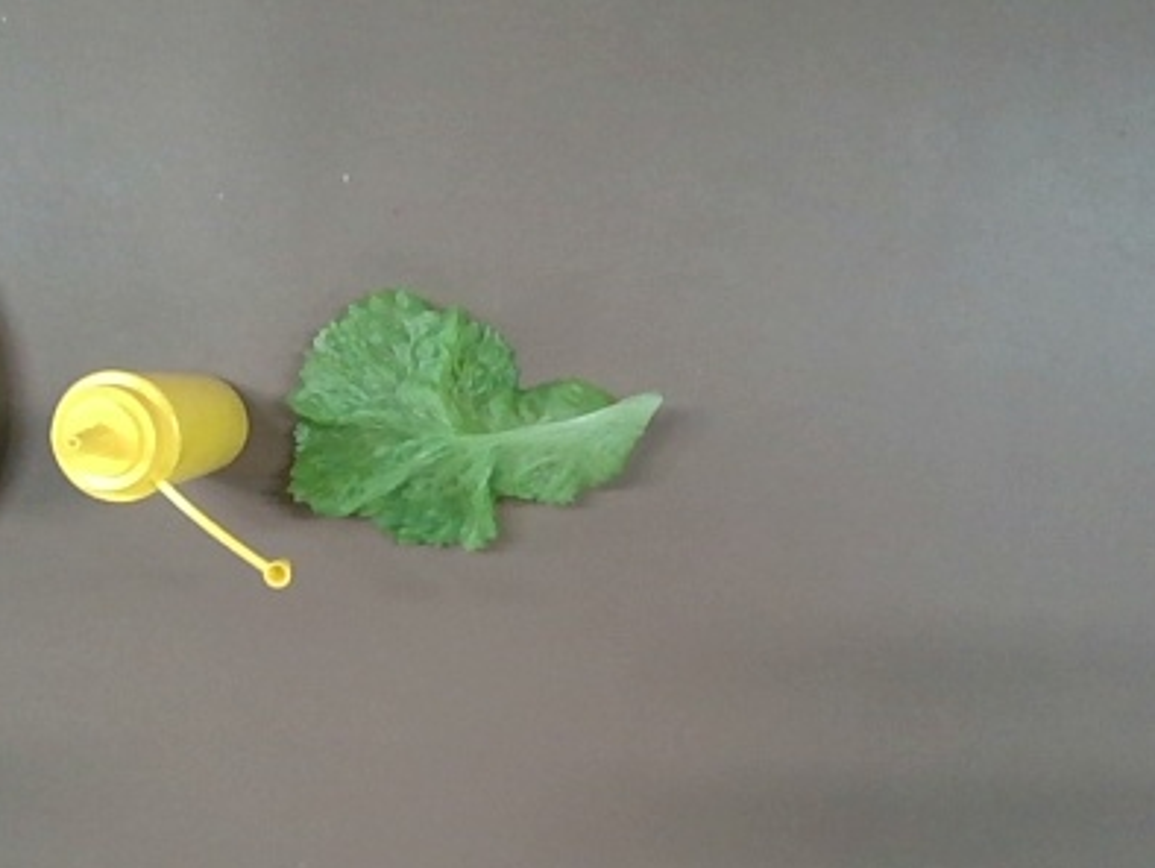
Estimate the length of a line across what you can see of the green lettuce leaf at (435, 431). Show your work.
Real size ≈ 14.1 cm
Endpoints: (302, 375), (580, 493)
Size in pixels = √((580 - 302)² + (493 - 375)²) = 302 px
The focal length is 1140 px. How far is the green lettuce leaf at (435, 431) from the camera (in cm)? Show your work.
Depth = focal length · real size / size in pixels = 1140 · 14.1 / 302 = 53.2 cm
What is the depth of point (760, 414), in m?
0.54
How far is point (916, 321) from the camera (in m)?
0.53
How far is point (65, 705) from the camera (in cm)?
58.3
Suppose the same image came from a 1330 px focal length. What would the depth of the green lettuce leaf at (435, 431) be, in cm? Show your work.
Depth = focal length · real size / size in pixels = 1330 · 14.1 / 302 = 62.1 cm
